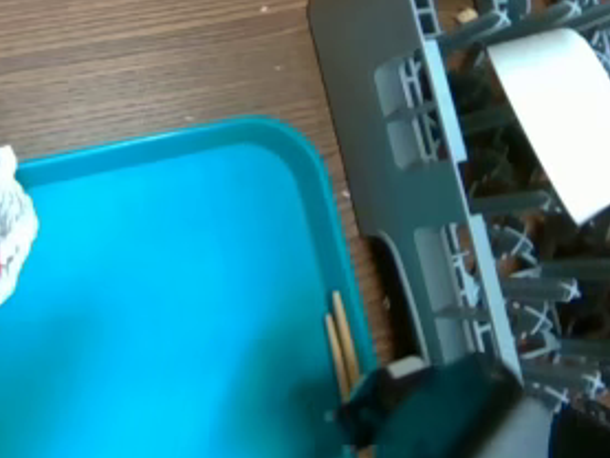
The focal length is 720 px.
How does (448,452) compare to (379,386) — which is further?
(379,386)

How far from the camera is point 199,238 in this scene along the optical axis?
1.408 ft

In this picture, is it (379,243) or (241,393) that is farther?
(379,243)

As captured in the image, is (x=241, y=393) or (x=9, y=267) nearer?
(x=9, y=267)

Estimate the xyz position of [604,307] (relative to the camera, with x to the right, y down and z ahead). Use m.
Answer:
(0.187, 0.048, 0.486)

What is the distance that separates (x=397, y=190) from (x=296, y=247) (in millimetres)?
72

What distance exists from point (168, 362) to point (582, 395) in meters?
0.251

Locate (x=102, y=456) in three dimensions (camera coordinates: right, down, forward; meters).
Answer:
(-0.114, 0.127, 0.397)

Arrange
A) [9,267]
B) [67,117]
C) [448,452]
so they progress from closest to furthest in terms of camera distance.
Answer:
[448,452] → [9,267] → [67,117]

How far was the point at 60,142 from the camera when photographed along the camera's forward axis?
0.401 metres

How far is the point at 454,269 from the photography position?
41.5cm

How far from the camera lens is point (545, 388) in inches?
18.88

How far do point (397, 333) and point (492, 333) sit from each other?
0.090 meters

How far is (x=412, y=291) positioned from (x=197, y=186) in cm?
14.5

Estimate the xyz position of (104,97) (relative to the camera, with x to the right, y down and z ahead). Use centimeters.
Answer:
(-12.0, -7.8, 41.3)

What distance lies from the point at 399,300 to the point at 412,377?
0.391 feet

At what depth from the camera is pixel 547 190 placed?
416 millimetres

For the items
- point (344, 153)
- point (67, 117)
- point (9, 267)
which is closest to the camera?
point (9, 267)

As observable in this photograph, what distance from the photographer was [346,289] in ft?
1.495

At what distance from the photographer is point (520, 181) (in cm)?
44.3

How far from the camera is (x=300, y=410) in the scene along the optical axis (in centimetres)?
44.9

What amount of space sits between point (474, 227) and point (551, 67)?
104 millimetres

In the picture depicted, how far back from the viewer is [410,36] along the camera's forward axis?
39.6cm
